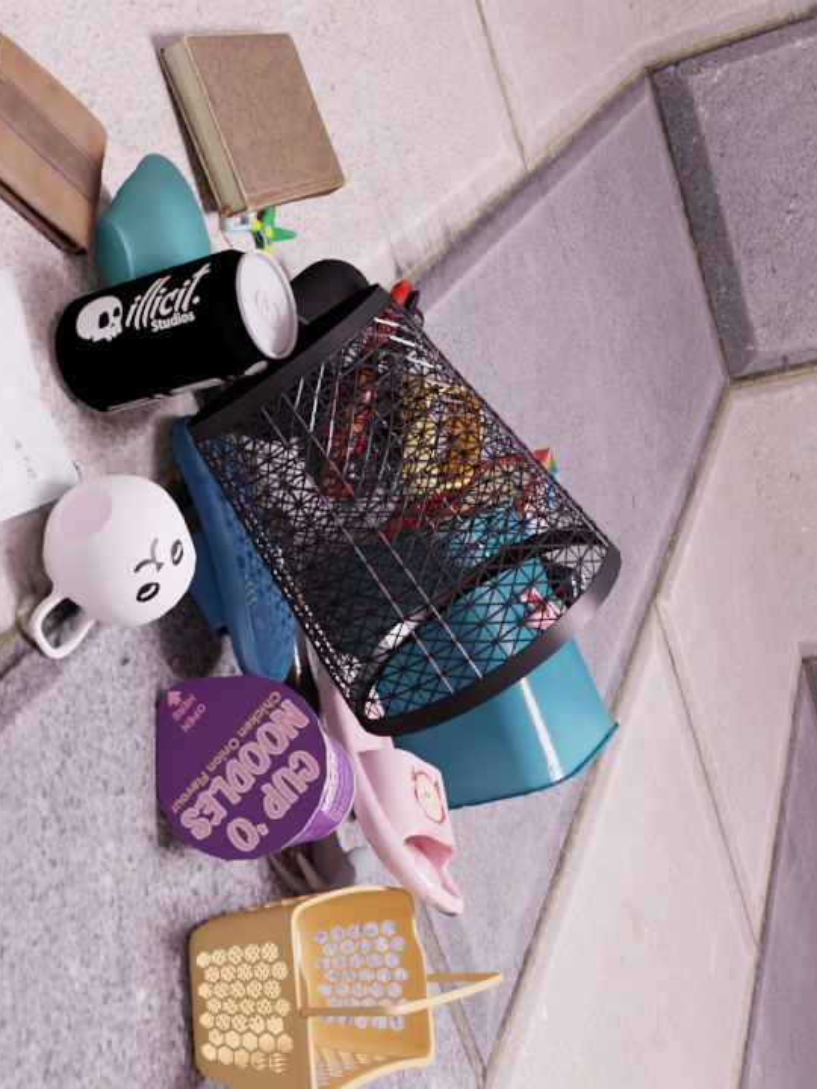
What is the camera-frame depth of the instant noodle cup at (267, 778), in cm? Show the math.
Edges: (155, 769), (352, 770)
Physical span across the view ≈ 13.7 cm
Span in the image = √((352 − 155)² + (770 − 769)²) = 197 px
Focal length ≈ 1390 px
Distance from the camera = focal length × physical span / span in the image = 1390 × 13.7 / 197 = 96.7 cm
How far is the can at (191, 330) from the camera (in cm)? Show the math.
Edges: (58, 369), (294, 295)
Physical span across the view ≈ 16.1 cm
Span in the image = √((294 − 58)² + (369 − 295)²) = 247 px
Distance from the camera = focal length × physical span / span in the image = 1390 × 16.1 / 247 = 90.6 cm
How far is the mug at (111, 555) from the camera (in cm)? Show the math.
Edges: (72, 488), (71, 651)
Physical span across the view ≈ 10.1 cm
Span in the image = √((72 − 71)² + (651 − 488)²) = 163 px
Distance from the camera = focal length × physical span / span in the image = 1390 × 10.1 / 163 = 86.1 cm
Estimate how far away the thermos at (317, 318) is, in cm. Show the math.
Edges: (337, 260), (198, 442)
Physical span across the view ≈ 18.5 cm
Span in the image = √((337 − 198)² + (442 − 260)²) = 229 px
Distance from the camera = focal length × physical span / span in the image = 1390 × 18.5 / 229 = 112.3 cm
